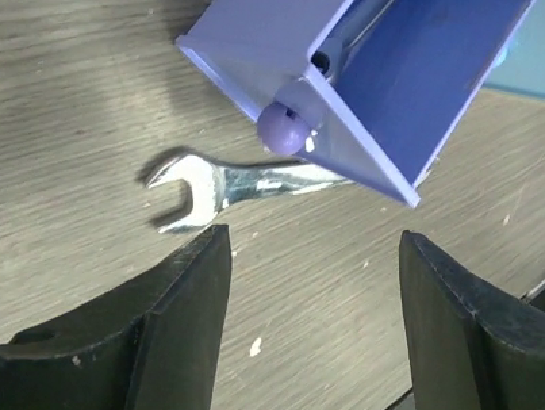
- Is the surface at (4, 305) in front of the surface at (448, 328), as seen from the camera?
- no
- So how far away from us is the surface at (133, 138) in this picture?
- 7.7 inches
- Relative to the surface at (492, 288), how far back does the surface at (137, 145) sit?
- 4.0 inches
